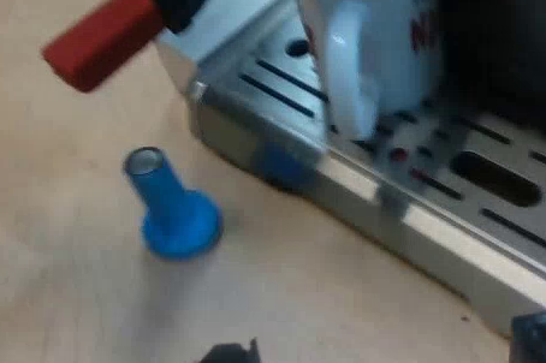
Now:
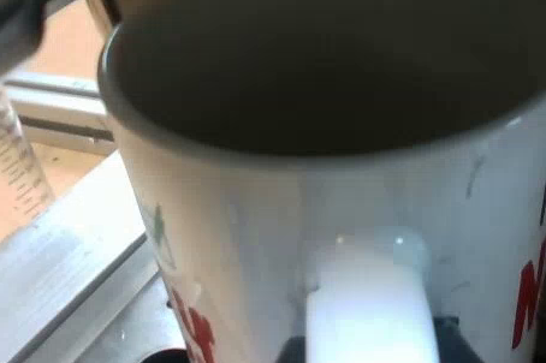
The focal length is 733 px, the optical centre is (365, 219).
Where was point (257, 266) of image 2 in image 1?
out of view
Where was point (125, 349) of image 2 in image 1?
[284, 36]
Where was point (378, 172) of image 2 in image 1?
out of view
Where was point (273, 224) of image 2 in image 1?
out of view
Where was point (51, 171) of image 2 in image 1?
out of view
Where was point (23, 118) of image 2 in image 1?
out of view
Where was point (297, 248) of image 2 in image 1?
out of view
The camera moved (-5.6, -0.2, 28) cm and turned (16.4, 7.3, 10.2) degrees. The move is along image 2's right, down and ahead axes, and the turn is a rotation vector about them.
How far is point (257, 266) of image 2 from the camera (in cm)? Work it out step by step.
Same point in image 1: out of view, so can't triangulate
Depth by eye: about 11.0 cm
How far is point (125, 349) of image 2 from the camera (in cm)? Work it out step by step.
Same point in image 1: (284, 36)
Lens distortion: small
Without the rotation = (284, 36) rotated by (-16.4, -7.3, -10.2) degrees = (178, 272)
Shift in y = 272 - 349 = -77 px
Pixels from centre = 272 - 219 = 53 px
Depth = (focal length * move down - pixels from centre * move ahead) / shift = (733 * (-0.2) - 53 * 28) / (-77) = (-146.6 - 1484) / (-77) = -1630.6 / (-77) = 21.2 cm
